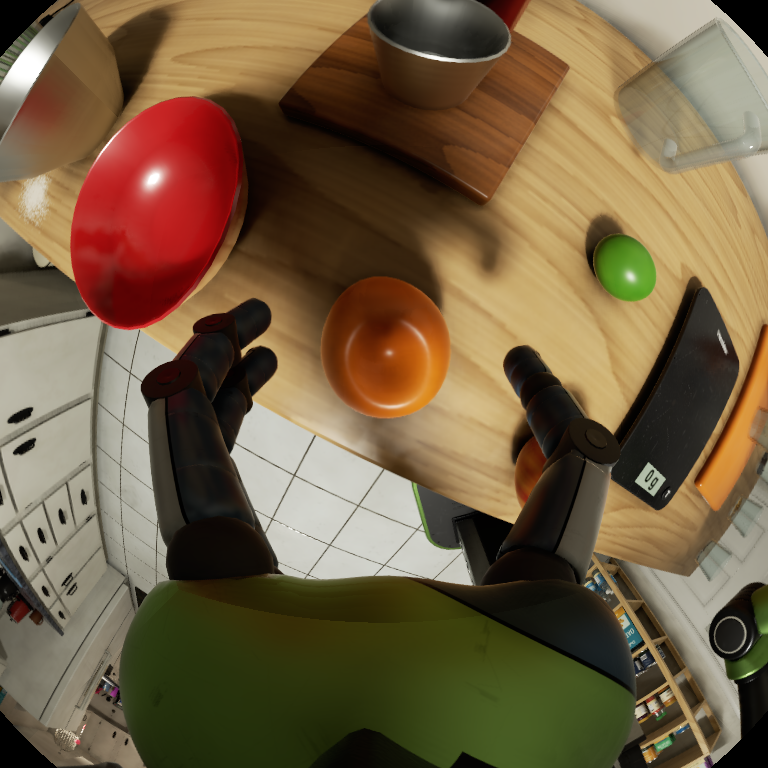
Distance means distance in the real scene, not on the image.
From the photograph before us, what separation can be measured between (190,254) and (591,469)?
0.818 ft

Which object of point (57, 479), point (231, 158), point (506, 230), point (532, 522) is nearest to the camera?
point (532, 522)

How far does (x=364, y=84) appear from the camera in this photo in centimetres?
13.0

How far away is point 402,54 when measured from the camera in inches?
3.28

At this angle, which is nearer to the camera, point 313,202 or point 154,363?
point 313,202

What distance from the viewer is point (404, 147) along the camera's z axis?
0.15m

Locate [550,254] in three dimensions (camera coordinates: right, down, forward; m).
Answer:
(0.119, -0.093, 0.181)

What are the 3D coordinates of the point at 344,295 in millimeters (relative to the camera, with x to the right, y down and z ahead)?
(-18, -41, 137)

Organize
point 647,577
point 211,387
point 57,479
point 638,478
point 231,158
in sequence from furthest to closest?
point 647,577
point 57,479
point 638,478
point 231,158
point 211,387

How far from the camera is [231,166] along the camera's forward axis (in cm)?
14.1

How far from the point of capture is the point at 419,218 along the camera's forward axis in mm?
176

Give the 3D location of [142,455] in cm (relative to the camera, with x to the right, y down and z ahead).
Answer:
(-125.6, 37.2, 120.1)

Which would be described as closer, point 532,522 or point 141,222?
point 532,522

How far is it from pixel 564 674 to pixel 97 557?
278.0cm

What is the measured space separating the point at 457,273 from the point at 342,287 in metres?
0.08

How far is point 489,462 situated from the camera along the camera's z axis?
227 mm

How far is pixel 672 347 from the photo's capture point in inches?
7.88

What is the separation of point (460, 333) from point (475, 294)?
2.8 cm

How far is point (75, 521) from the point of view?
994 millimetres

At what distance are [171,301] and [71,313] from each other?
1214mm

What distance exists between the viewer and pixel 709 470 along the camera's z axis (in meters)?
0.23

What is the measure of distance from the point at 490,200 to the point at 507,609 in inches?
8.52

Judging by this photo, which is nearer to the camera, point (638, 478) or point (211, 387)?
point (211, 387)
